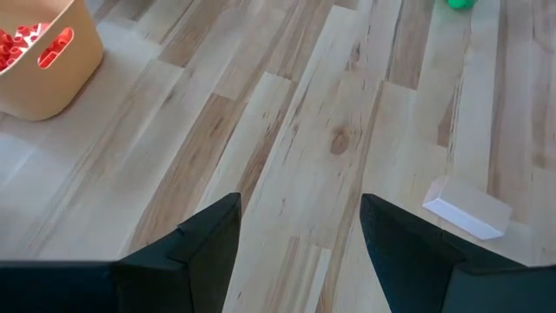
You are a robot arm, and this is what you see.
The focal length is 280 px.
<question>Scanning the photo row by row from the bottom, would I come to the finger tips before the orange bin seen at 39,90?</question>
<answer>yes</answer>
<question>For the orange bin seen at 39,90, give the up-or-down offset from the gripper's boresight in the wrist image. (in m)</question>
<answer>0.026m up</answer>
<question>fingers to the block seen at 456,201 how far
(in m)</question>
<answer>0.201m</answer>
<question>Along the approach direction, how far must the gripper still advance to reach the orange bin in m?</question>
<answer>0.170m</answer>
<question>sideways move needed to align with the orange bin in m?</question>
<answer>0.236m to the left</answer>
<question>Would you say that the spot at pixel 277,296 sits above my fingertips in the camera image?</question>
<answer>no</answer>
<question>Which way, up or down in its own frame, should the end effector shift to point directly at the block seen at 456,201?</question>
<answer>down</answer>
